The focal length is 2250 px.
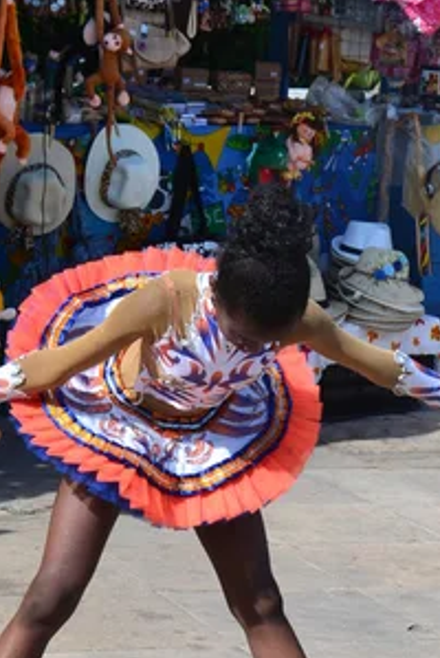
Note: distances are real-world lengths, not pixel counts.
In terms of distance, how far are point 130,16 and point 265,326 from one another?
18.0ft

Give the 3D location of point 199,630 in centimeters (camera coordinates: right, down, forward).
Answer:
(-7, 99, 735)

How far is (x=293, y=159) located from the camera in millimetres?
10980

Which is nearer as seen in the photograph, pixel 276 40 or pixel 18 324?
pixel 18 324

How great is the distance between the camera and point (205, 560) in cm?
825

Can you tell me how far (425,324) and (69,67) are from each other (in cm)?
222

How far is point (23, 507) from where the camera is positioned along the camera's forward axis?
29.2 ft

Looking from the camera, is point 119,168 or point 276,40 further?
point 276,40

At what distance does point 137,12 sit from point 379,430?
2295mm

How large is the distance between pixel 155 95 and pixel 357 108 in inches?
44.4

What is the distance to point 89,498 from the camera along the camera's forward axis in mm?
5631

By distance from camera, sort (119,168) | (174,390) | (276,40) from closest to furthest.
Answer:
(174,390), (119,168), (276,40)

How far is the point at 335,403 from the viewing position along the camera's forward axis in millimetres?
11147

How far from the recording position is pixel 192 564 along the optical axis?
8182mm

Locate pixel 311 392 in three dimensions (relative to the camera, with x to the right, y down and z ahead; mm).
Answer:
(237, 166, 5835)

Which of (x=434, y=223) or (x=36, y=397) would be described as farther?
(x=434, y=223)

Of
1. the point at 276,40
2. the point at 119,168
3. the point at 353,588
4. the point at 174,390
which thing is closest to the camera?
the point at 174,390

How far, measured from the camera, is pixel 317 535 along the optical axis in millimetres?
8753

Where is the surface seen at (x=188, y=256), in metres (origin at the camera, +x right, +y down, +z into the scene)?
(-0.08, -0.19, 5.85)

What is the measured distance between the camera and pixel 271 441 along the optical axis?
18.7 ft

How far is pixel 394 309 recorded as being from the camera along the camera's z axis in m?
10.9

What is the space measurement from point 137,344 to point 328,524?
3.49m

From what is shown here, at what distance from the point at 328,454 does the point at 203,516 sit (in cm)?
470
